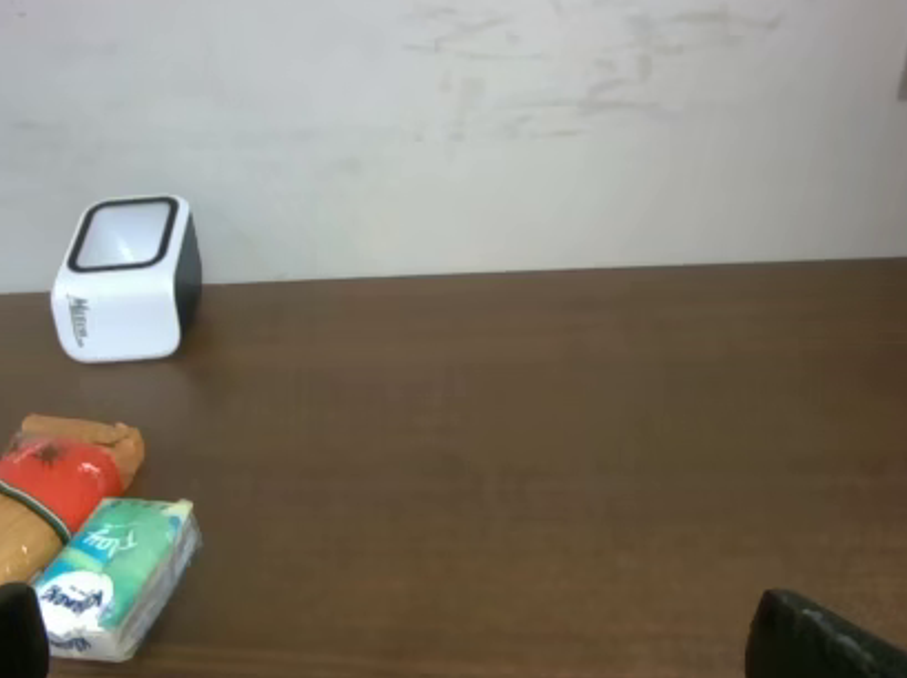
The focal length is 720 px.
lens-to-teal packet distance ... 29.9 centimeters.
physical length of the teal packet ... 7.7 centimeters.
